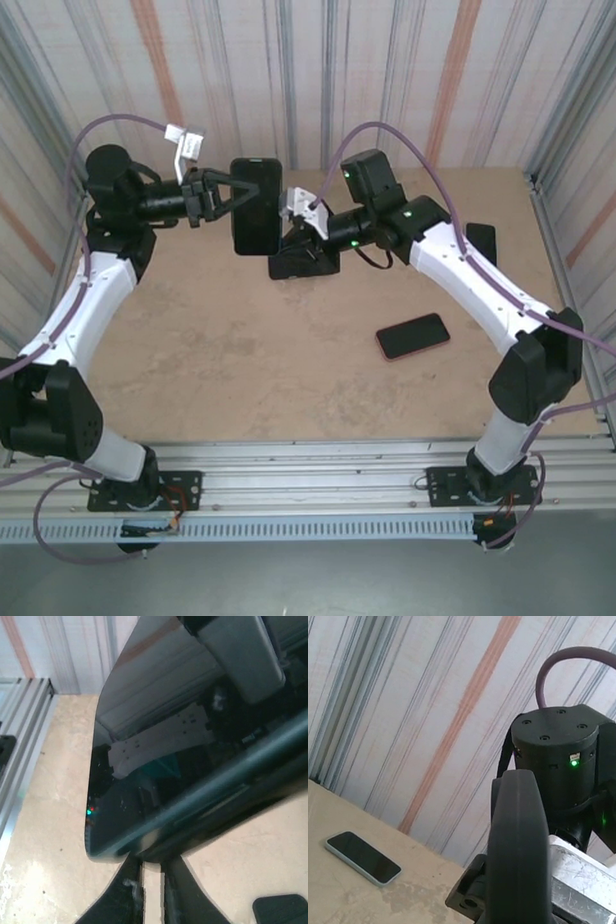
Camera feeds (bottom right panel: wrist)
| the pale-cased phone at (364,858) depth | 64 centimetres |
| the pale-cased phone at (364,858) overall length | 15 centimetres |
